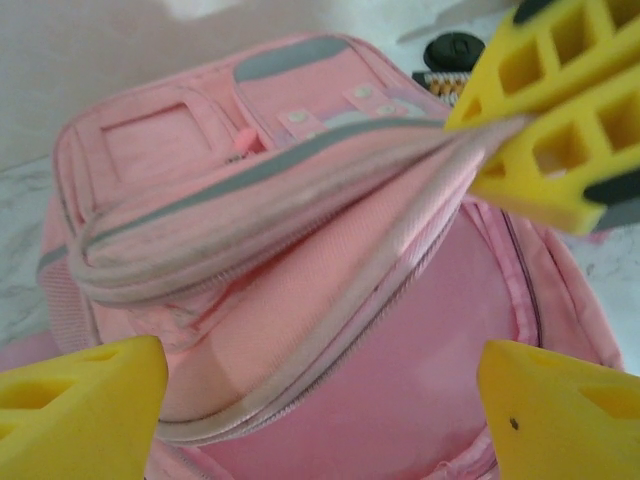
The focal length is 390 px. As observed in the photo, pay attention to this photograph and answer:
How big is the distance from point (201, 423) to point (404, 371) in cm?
18.4

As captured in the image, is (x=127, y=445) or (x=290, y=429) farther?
(x=290, y=429)

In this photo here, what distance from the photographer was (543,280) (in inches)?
10.64

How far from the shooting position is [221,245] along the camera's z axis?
99 mm

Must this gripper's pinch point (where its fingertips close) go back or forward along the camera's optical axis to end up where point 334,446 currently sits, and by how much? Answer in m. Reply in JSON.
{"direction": "forward", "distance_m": 0.140}

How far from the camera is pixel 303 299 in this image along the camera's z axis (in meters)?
0.09

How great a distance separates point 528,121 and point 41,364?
0.389 feet

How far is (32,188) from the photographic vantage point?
1.382ft

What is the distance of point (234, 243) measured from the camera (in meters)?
0.10

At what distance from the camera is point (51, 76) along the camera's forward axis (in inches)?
15.11

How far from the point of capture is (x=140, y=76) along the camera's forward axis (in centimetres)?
42.5

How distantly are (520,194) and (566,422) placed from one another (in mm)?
51

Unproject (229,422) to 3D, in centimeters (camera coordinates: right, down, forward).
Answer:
(-2.2, 4.5, 9.5)

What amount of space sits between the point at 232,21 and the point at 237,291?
0.41 m

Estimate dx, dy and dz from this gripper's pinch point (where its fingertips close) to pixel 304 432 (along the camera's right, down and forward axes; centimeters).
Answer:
(-1.0, 8.8, 14.1)

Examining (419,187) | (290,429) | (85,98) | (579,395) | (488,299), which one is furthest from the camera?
(85,98)

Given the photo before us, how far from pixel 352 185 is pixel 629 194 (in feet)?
0.19

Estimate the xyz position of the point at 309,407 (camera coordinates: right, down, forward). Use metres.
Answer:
(-0.006, 0.105, 0.242)

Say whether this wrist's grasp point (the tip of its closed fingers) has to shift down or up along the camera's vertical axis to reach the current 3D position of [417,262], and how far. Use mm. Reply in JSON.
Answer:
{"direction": "up", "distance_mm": 24}

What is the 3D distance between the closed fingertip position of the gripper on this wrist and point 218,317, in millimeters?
32

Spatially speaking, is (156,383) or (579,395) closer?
(579,395)

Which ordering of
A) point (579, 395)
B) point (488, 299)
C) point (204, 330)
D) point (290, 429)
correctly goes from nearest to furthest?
point (579, 395), point (204, 330), point (290, 429), point (488, 299)

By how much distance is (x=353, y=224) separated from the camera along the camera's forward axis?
3.65 inches

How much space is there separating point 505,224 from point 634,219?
0.23m

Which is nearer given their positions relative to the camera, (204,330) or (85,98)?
(204,330)

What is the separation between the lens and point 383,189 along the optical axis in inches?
3.71

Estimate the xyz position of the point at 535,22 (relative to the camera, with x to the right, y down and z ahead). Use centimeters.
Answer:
(5.2, -5.2, 9.2)
